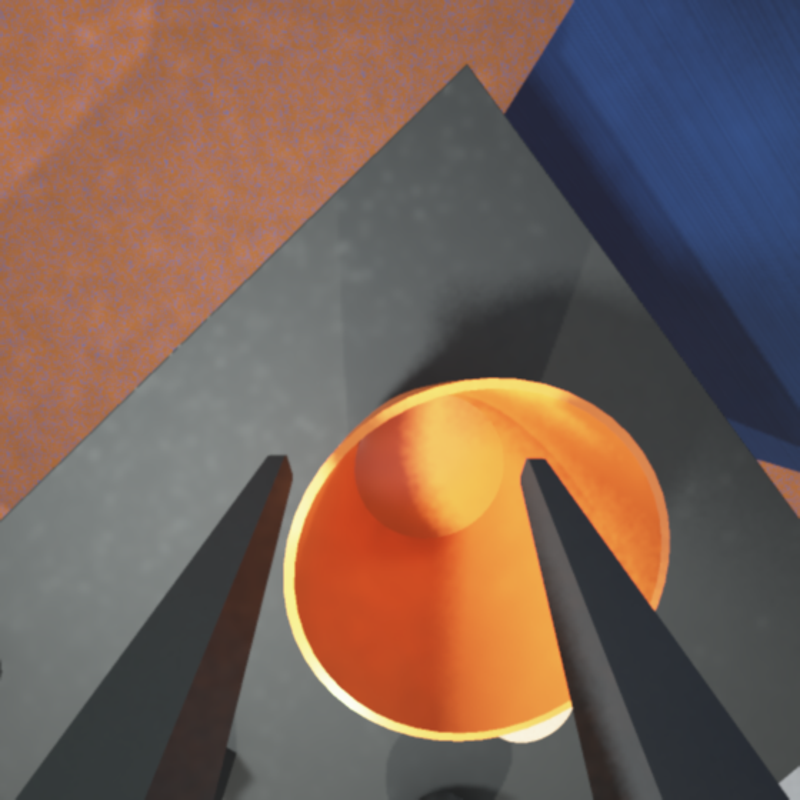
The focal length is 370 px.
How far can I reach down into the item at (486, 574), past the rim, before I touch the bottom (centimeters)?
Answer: 13.8 cm.
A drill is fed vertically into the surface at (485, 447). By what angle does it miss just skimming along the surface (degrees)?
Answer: 90 degrees.
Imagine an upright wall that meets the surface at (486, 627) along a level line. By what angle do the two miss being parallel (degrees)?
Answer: 9 degrees.
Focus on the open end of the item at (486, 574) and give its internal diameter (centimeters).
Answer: 16.8 cm.
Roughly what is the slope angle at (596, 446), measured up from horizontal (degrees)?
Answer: 82 degrees.
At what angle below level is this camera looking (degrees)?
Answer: 79 degrees.
